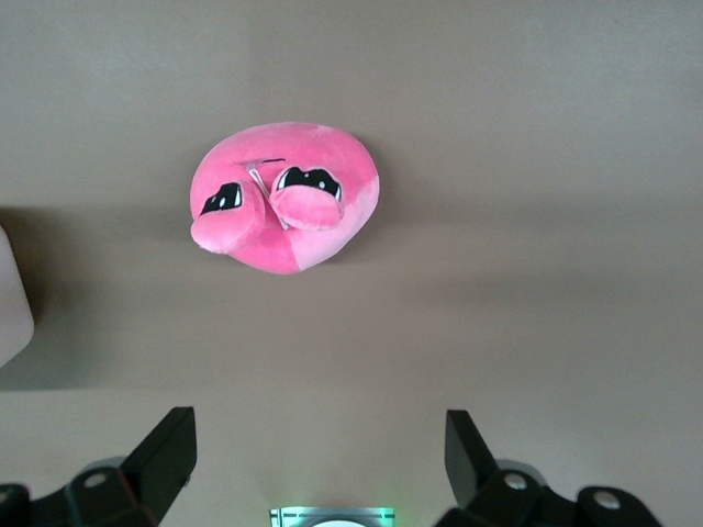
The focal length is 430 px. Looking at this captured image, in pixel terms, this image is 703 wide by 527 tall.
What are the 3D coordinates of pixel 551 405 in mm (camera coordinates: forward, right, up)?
(598, 280, -199)

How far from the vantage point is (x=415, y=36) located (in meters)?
0.444

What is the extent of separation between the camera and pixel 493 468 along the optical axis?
0.371 ft

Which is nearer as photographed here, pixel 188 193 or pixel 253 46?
pixel 253 46

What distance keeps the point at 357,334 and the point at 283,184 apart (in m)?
0.293

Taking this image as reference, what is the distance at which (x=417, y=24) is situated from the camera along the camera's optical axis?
0.441 m

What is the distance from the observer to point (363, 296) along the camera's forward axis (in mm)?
543

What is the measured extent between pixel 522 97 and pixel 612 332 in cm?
33.0

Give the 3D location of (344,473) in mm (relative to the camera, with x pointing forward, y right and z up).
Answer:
(641, -15, -316)

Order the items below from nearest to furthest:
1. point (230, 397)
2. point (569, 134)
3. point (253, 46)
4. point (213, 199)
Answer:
point (213, 199) → point (253, 46) → point (569, 134) → point (230, 397)

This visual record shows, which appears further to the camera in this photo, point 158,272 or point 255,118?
point 158,272

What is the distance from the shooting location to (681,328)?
55.7 cm

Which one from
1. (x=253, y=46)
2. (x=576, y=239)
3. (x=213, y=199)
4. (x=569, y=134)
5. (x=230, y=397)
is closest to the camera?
(x=213, y=199)

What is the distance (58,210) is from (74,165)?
0.201ft

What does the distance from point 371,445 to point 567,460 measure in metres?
0.295

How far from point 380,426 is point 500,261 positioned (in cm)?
28.9

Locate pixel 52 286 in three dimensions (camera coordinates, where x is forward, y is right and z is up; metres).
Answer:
(0.539, -0.387, -0.027)

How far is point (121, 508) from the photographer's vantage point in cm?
9.7

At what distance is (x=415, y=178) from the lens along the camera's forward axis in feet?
1.619

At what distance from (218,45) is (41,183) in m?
0.268

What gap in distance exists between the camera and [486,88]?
0.461m

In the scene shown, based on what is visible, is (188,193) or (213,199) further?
(188,193)

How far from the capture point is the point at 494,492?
101mm
